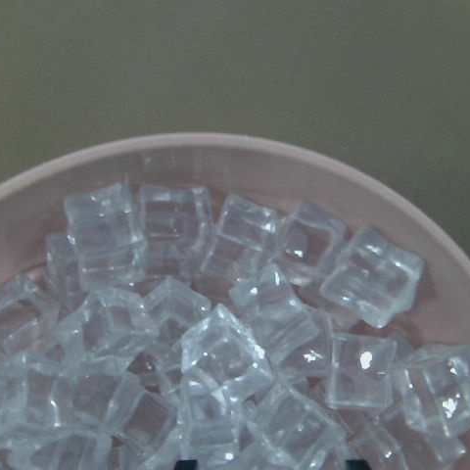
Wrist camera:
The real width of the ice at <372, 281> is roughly 2.8 centimeters.
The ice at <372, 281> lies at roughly 15.4 centimeters from the camera.
